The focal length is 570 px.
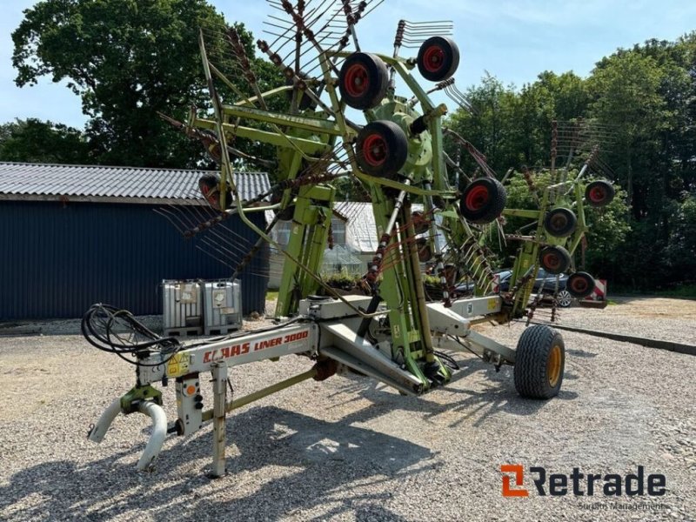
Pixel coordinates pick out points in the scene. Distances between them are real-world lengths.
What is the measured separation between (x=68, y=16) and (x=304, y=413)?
99.7 feet

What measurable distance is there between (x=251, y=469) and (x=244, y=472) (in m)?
0.10

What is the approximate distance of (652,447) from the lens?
5340 millimetres

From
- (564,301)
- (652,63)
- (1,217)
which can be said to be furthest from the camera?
(652,63)

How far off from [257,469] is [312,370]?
1157 mm

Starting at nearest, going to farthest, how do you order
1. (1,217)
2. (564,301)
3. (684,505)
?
(684,505) → (1,217) → (564,301)

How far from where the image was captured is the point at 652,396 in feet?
23.5

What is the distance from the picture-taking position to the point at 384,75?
466cm

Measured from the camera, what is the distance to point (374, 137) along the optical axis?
4680 millimetres

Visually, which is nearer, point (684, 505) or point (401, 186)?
point (684, 505)

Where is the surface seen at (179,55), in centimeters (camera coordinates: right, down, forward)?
(-863, -1054, 2927)

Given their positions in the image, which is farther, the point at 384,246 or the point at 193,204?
the point at 193,204

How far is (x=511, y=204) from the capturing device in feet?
87.1

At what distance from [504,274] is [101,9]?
76.2ft

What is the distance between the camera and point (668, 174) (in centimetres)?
3206

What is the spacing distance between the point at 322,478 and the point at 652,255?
2999 centimetres

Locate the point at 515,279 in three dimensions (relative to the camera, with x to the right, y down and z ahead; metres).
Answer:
(2.80, 0.31, 9.53)

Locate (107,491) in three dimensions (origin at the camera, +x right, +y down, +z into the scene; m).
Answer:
(-1.83, 1.76, 4.35)

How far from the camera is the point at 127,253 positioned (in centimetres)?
1342

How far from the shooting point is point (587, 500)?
427 cm

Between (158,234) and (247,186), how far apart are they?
9.81 feet

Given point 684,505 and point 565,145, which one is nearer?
point 684,505

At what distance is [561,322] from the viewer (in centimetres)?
1422
